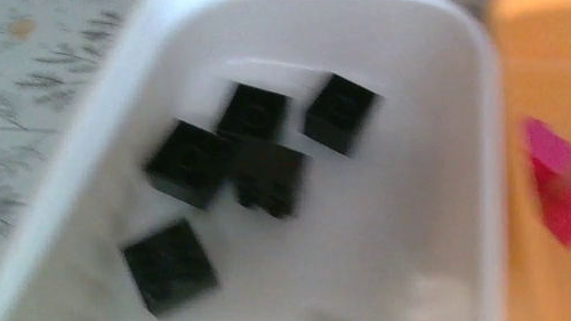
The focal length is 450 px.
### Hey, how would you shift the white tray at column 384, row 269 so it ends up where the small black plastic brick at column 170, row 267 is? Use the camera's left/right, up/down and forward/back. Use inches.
3.7 inches left, 0.2 inches up, 1.2 inches back

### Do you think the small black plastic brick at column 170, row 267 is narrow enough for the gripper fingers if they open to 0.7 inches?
no

